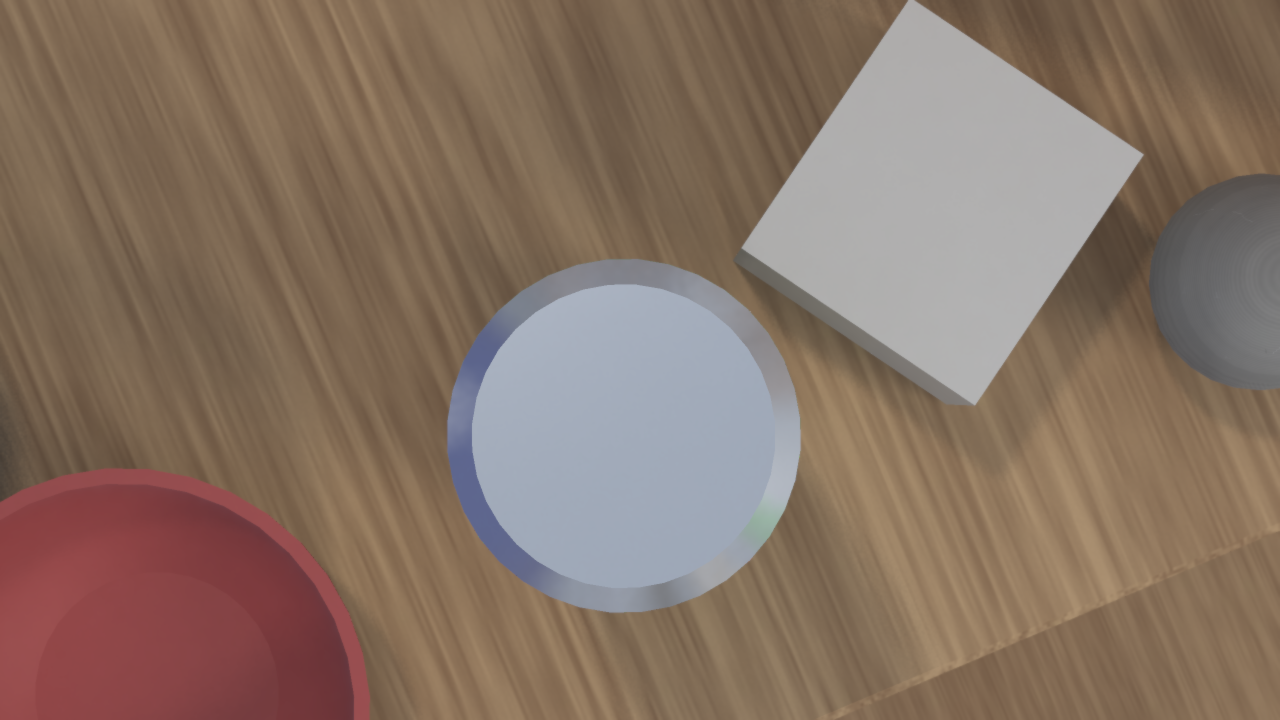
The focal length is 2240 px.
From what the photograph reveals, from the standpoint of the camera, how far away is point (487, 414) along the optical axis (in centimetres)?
33.2

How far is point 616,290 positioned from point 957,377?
0.114 meters

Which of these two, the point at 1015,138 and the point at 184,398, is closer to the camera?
the point at 1015,138

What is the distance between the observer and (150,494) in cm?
44.2

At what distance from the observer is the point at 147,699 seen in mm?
461

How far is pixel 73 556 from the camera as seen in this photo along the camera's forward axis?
17.95 inches

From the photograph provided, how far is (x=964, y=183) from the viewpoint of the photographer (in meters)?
0.427

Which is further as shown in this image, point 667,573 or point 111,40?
point 111,40

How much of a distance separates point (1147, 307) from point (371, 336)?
161 millimetres

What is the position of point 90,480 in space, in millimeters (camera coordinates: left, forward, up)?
(106, 432, -23)

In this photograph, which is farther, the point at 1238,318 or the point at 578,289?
the point at 1238,318

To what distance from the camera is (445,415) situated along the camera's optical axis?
46.6 centimetres

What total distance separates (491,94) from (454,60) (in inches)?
0.41

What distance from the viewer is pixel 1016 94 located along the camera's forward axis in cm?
42.7

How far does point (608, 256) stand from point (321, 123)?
66 mm

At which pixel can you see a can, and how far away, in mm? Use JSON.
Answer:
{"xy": [623, 435], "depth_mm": 332}

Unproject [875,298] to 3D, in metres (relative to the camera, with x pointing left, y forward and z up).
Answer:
(-0.045, 0.426, 0.012)

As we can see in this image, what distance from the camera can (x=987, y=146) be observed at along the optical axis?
16.80 inches
